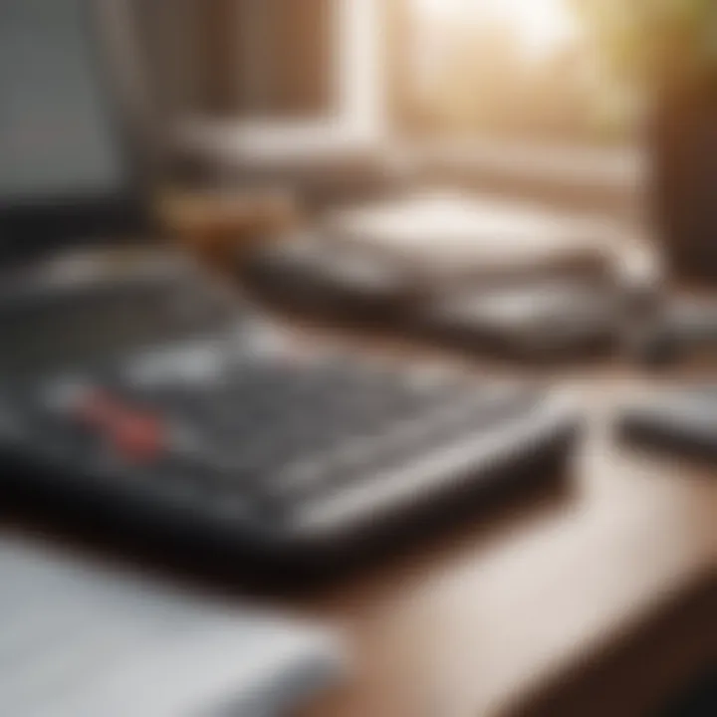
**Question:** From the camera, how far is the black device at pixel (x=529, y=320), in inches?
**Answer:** Approximately 52.8 inches

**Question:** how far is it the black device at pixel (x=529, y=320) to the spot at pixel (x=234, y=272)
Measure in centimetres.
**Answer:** Approximately 25.6 centimetres

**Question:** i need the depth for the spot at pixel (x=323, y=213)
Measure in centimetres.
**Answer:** Approximately 169.4 centimetres

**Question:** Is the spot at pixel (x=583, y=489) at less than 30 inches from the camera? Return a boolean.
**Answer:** False

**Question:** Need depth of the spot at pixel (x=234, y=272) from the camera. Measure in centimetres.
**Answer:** Approximately 151.8 centimetres

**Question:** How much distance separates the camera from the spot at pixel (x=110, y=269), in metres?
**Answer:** Approximately 1.265 metres

